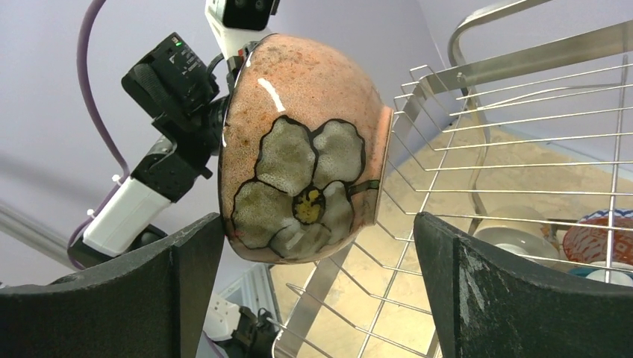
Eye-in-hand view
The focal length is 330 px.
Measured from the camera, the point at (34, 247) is 27.8 inches away.
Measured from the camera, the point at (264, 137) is 5.1 inches away.
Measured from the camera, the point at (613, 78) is 19.2 inches away.
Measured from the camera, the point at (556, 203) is 23.0 inches away.
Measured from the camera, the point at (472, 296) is 3.7 inches away.
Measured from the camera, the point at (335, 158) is 5.3 inches away.
